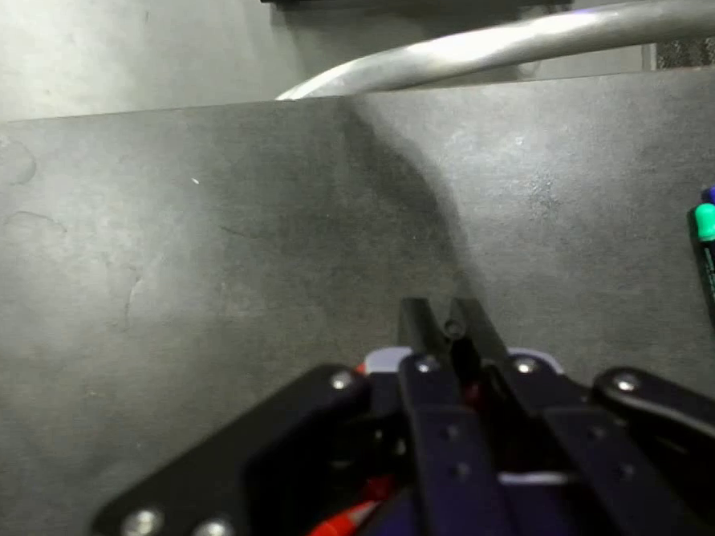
The photo places pixel (249,512) at a depth of 8.7 centimetres.
The depth of pixel (113,311) is 27.8 centimetres.
The camera is separated from pixel (197,190) by 27.4 centimetres.
The distance between the lens and pixel (266,196) is 27.3 centimetres.
The depth of pixel (565,10) is 110.1 centimetres.
Measured from the camera, pixel (416,393) is 11.5 centimetres away.
The camera depth at pixel (414,224) is 27.3 centimetres.
